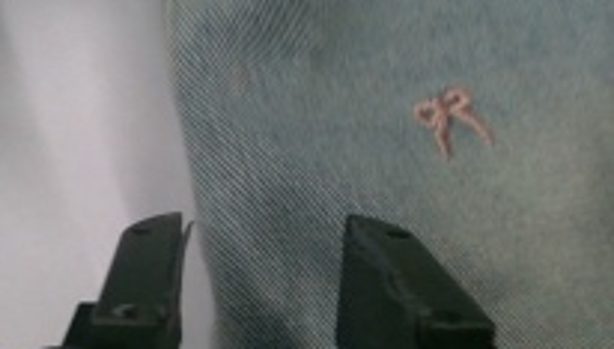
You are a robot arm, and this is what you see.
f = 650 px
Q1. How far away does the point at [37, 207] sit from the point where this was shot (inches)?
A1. Around 6.0 inches.

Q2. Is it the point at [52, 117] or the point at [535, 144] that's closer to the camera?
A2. The point at [535, 144], it seems.

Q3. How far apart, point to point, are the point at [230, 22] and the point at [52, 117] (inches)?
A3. Approximately 2.7 inches.

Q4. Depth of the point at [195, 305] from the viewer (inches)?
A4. Somewhere near 5.2 inches.

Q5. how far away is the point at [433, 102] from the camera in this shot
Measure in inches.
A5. It's roughly 5.3 inches from the lens.

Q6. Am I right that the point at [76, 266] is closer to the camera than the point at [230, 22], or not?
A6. no

